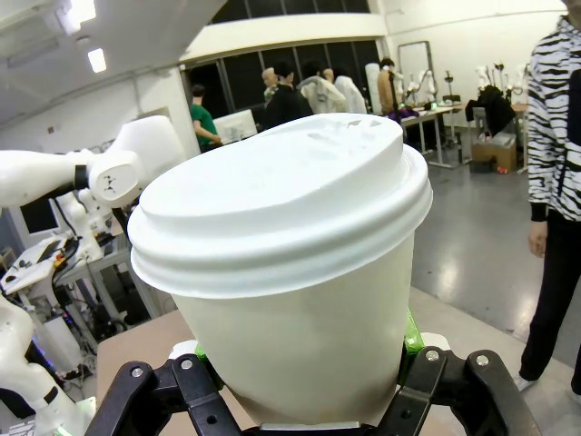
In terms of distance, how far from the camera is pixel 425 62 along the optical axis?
17.516 feet

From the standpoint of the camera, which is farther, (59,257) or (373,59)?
(373,59)

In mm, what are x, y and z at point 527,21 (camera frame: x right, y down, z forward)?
(3426, -2944, 3193)

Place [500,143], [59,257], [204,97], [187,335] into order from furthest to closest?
[204,97], [500,143], [59,257], [187,335]

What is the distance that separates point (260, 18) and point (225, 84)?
60.58 inches

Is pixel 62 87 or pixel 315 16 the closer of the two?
pixel 62 87

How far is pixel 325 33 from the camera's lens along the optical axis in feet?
20.057

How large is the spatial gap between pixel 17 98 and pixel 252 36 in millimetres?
4349

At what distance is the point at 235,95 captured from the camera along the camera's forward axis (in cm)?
602.3

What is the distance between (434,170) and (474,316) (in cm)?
320.9

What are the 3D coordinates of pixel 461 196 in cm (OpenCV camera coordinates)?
(195.1, -32.7, 343.0)

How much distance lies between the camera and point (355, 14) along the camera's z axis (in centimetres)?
620.7

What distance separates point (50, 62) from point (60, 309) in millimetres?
2702

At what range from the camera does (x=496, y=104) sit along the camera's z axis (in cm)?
345.3

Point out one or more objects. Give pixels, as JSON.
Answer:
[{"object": "tall white lidded cup", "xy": [290, 263]}]

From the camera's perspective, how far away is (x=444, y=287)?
2.121 m

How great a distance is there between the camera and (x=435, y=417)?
459 millimetres

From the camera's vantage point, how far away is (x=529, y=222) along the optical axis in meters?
2.532
